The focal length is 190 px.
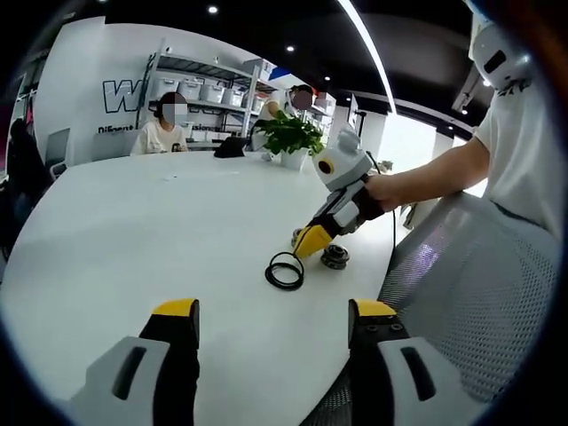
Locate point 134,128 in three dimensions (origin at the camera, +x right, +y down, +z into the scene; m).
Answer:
(-1.976, -1.182, 1.752)

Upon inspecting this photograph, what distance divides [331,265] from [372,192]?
0.420 feet

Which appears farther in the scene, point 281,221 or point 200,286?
point 281,221

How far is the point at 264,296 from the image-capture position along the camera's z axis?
0.19 metres

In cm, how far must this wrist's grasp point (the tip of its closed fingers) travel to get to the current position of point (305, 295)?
9.5

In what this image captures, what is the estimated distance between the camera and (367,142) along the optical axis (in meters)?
4.78

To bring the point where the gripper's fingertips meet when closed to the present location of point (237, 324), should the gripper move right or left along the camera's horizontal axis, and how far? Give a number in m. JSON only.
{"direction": "left", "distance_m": 0.044}

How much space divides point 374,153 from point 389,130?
881 millimetres

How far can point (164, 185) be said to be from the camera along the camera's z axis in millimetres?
449

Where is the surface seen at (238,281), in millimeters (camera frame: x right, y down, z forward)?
(-49, 75, 202)

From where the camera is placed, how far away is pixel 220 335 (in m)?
0.14

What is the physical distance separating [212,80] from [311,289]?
325.8cm

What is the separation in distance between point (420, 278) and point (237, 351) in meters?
0.27

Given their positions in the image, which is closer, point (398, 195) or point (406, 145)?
point (398, 195)

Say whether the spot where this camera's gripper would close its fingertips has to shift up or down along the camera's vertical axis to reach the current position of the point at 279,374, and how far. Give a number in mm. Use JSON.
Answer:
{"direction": "down", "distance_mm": 67}

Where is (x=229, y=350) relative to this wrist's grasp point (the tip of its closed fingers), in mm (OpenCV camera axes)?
(-46, 53, 8)

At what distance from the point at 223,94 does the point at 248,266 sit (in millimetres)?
2637

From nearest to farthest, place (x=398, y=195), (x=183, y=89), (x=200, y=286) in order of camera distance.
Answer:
(x=200, y=286), (x=398, y=195), (x=183, y=89)

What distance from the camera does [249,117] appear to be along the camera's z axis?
8.748ft

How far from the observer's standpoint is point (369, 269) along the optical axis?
26.7 centimetres

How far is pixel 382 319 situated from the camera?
0.08 meters

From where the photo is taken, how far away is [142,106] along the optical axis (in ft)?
5.43

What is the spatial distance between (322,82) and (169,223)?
207.86 inches

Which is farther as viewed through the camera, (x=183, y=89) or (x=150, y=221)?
(x=183, y=89)

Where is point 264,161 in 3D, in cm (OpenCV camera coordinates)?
(-9.8, -33.2, 110.5)

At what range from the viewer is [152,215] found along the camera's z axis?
0.960 feet

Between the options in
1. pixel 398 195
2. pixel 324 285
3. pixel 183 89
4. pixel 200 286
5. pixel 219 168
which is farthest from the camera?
pixel 183 89
